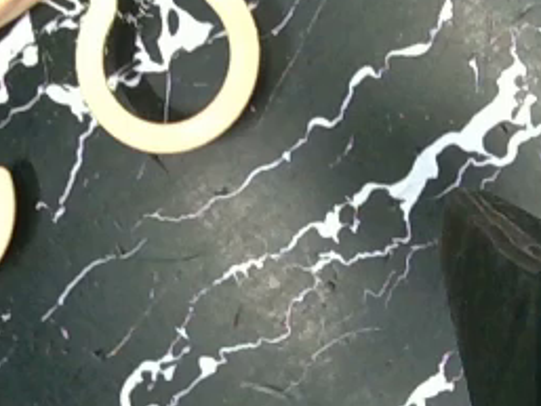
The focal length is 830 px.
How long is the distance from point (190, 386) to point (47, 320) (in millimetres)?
61

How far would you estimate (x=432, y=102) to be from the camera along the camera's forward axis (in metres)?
0.283

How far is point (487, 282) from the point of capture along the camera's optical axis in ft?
0.417

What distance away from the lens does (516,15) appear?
274 mm

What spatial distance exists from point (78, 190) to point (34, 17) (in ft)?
0.226

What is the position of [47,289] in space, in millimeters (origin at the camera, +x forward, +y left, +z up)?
(323, 86, -33)

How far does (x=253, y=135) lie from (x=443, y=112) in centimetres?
6.7

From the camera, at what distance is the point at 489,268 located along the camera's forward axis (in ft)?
0.411

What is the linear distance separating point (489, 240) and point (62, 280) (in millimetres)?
228

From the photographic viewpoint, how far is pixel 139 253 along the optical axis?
0.313 metres

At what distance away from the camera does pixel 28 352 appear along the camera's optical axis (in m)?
0.327

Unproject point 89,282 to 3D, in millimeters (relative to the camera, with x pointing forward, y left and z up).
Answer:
(318, 69, -30)

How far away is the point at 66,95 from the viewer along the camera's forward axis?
31.3cm

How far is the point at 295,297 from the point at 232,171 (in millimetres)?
50

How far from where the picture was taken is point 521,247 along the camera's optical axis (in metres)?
0.113

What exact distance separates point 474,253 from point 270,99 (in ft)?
0.565

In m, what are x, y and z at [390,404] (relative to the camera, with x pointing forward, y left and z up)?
(0.298, -0.042, -0.069)

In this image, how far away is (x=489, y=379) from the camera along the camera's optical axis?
0.128 m
